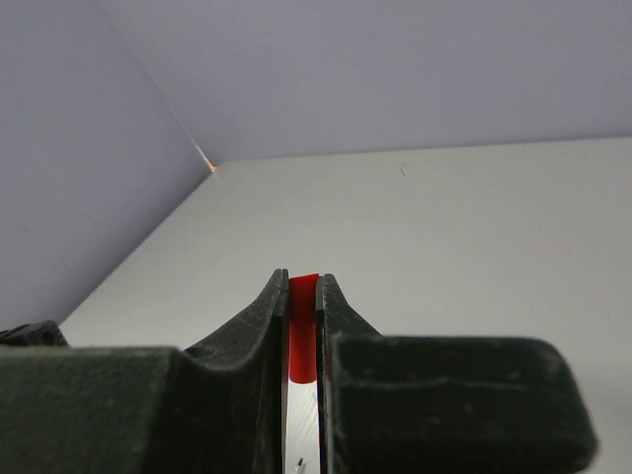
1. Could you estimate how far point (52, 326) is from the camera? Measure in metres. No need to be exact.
0.20 m
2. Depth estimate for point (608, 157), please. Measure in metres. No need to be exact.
0.49 m
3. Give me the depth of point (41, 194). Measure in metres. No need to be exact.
0.68 m
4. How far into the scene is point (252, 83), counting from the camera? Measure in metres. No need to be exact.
0.72 m
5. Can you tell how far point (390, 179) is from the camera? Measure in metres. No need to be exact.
0.63 m
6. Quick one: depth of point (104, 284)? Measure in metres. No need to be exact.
0.71 m
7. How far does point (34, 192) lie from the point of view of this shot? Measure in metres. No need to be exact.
0.67 m
